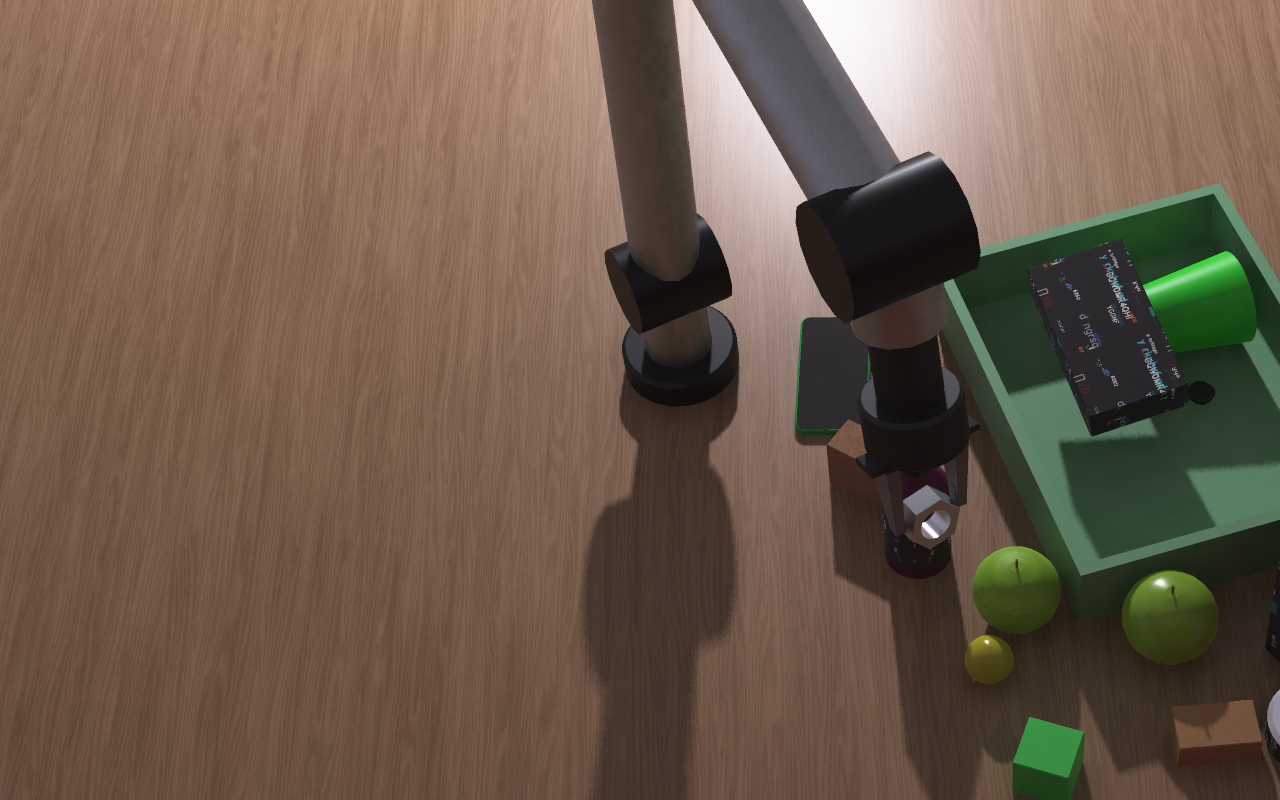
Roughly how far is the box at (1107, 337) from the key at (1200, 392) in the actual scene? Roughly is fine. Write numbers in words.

fourteen centimetres

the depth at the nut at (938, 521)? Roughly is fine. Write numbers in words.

one hundred seventy-six centimetres

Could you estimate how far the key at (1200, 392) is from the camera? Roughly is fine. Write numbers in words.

two hundred twenty-six centimetres

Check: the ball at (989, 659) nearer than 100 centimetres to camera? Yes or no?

no

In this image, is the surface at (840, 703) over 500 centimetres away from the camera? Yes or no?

no

